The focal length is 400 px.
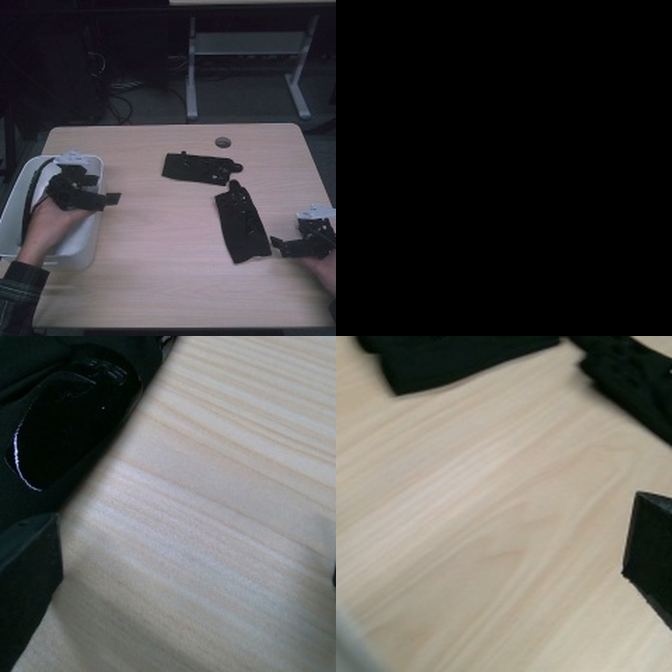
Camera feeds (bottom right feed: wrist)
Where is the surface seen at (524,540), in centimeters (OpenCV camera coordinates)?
(1.2, 2.4, 26.7)

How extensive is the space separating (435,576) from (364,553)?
0.149 feet

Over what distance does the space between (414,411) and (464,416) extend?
3.8cm

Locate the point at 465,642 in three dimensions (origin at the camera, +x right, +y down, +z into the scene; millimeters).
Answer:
(-22, 78, 225)

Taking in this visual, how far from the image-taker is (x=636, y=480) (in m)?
0.321

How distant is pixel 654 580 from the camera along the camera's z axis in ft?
0.299

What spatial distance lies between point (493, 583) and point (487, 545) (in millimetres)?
25

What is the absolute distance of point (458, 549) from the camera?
0.251 meters

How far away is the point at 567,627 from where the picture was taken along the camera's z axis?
0.248 m

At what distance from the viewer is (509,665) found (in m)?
0.227

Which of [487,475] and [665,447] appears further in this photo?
[665,447]

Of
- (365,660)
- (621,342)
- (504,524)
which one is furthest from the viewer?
(621,342)

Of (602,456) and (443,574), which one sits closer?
(443,574)

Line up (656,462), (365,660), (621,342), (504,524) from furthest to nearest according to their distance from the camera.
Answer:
(621,342) → (656,462) → (504,524) → (365,660)

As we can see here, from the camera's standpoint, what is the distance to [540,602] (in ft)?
0.820

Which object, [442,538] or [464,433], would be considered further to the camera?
[464,433]

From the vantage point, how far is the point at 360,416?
0.278 meters

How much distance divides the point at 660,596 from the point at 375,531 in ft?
0.618

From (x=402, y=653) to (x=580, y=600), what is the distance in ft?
0.375

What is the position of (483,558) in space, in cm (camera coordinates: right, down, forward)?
(-1.4, 3.5, 25.3)

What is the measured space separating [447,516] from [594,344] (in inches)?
8.90

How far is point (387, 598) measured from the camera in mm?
224

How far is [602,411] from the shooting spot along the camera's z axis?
0.349 m
